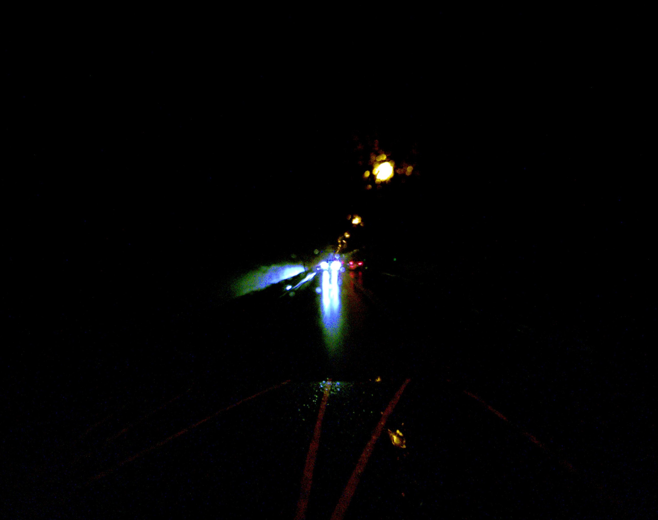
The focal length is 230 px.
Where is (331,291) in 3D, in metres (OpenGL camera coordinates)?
(0.07, -1.51, -12.14)

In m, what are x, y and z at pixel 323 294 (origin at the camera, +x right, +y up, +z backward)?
(-0.34, -1.54, -11.11)

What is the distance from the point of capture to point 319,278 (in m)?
20.4

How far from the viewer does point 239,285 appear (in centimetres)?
872

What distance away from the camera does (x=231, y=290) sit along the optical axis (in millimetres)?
8005

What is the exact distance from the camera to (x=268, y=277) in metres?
12.9

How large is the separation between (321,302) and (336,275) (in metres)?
14.5

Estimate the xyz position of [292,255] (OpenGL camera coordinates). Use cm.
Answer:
(-340, 68, -2056)

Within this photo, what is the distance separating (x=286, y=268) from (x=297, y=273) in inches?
172

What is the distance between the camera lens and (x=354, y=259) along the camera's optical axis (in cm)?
3218

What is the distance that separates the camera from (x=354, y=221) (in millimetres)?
19578

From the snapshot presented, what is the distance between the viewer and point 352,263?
32.0m

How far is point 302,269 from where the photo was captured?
88.7 ft

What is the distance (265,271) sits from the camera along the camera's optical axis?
40.6ft
